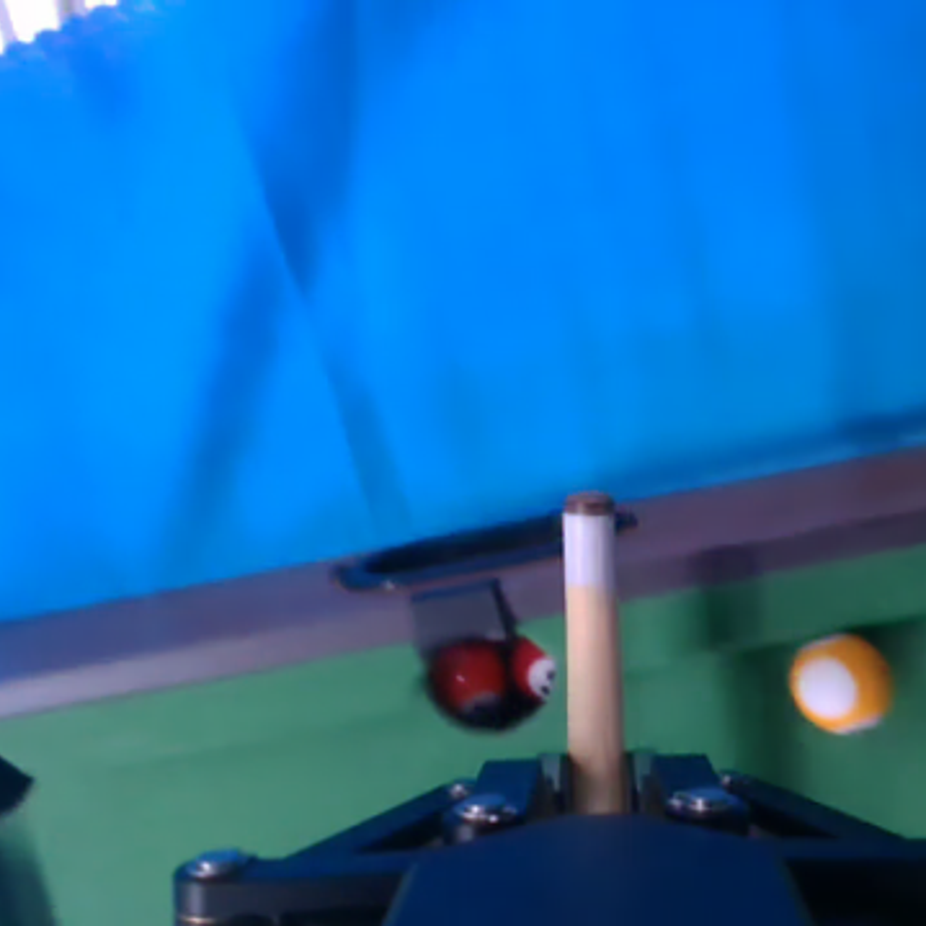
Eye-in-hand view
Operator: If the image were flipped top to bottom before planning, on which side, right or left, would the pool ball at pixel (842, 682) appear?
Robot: right
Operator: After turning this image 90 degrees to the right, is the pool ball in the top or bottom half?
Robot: bottom
